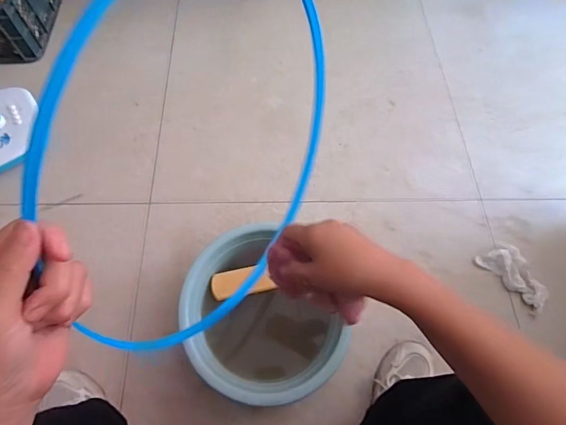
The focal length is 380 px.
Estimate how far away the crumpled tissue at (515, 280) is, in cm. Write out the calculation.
Opposite edges: (477, 255), (541, 311)
Actual size ≈ 18.6 cm
Size in the image = √((541 - 477)² + (311 - 255)²) = 85 px
Depth = focal length · actual size / size in the image = 380 · 18.6 / 85 = 83.2 cm
